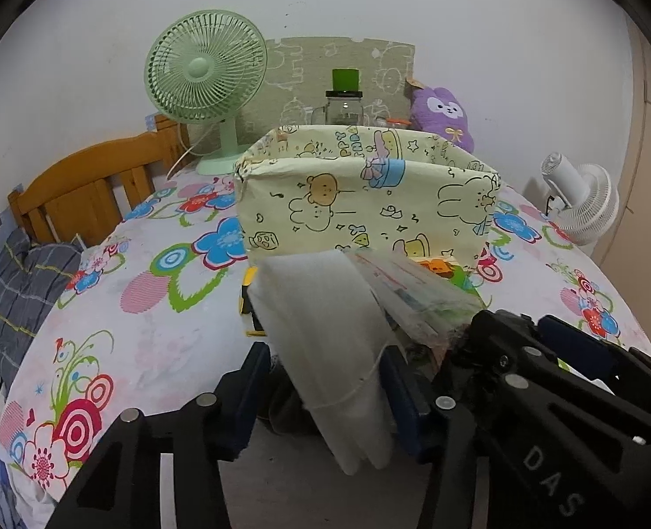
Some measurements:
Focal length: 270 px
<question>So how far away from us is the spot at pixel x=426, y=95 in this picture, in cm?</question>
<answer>49.9 cm</answer>
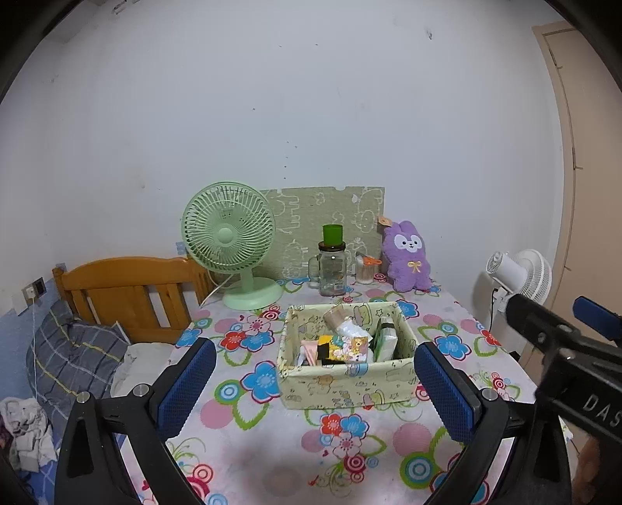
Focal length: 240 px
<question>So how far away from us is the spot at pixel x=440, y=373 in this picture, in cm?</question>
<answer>8.1 cm</answer>
